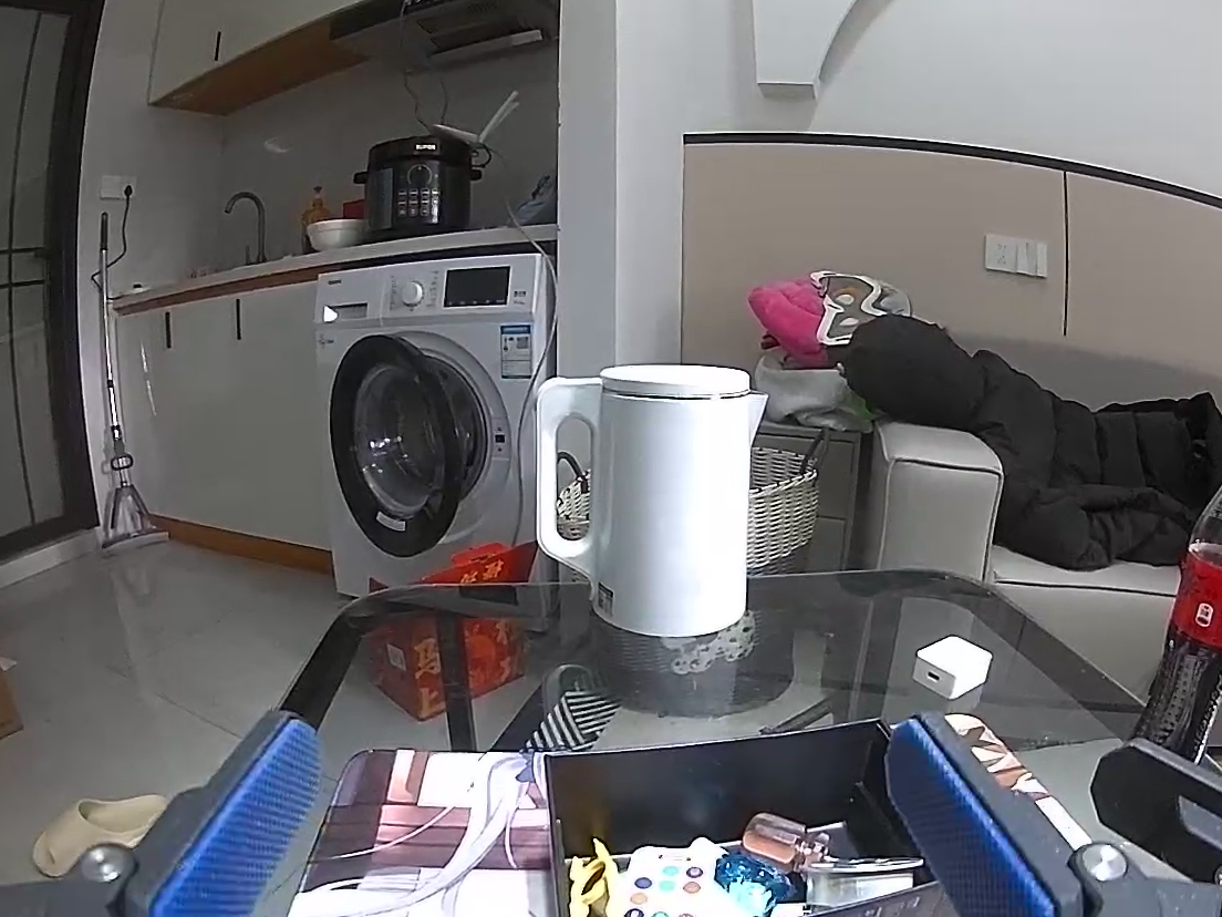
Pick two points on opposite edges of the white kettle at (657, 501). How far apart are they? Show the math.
Real span ≈ 18.8 cm
Opposite edges: (536, 501), (748, 501)
Apparent span = 748 - 536 = 212 px
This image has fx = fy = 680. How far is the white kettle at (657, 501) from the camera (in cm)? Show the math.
Distance from the camera = focal length * real span / apparent span = 680 * 18.8 / 212 = 60.3 cm
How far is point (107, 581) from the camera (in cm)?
173.3
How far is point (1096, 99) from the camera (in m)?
1.205
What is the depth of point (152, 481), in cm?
208.5
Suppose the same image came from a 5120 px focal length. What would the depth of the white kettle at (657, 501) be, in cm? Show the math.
Distance from the camera = focal length * real span / apparent span = 5120 * 18.8 / 212 = 454.0 cm
